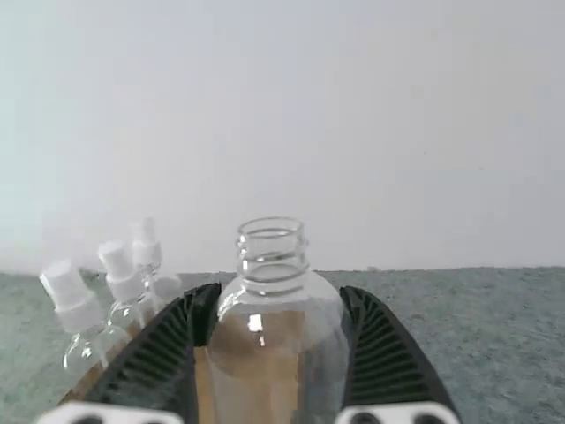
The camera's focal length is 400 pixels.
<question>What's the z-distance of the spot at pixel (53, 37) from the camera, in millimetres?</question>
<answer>The z-distance from the camera to the spot at pixel (53, 37) is 470 mm.</answer>
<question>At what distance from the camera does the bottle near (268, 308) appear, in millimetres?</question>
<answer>The distance from the camera to the bottle near (268, 308) is 107 mm.</answer>
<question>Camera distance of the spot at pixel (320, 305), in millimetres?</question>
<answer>Seen from the camera, the spot at pixel (320, 305) lies at a depth of 110 mm.</answer>
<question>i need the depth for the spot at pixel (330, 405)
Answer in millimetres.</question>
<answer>From the viewpoint of this photo, the spot at pixel (330, 405) is 108 mm away.</answer>
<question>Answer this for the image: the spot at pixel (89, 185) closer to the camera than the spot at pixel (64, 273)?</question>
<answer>No</answer>
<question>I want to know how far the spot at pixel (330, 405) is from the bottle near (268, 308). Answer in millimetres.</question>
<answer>The real-world distance between the spot at pixel (330, 405) and the bottle near (268, 308) is approximately 31 mm.</answer>
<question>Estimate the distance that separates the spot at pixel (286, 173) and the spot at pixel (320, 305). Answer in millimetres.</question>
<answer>Measured point to point, the spot at pixel (286, 173) and the spot at pixel (320, 305) are 363 mm apart.</answer>
